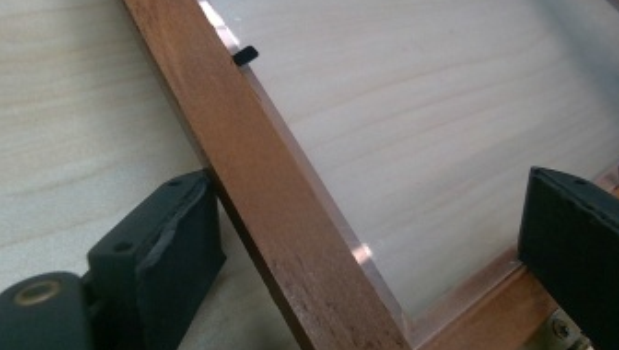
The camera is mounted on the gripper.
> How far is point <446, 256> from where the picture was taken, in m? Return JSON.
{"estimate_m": 0.143}
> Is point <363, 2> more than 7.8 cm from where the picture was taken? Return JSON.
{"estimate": true}
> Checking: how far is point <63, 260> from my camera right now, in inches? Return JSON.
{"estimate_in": 4.1}
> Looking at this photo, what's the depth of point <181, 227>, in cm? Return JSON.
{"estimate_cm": 7.3}
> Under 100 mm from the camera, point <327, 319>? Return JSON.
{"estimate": true}
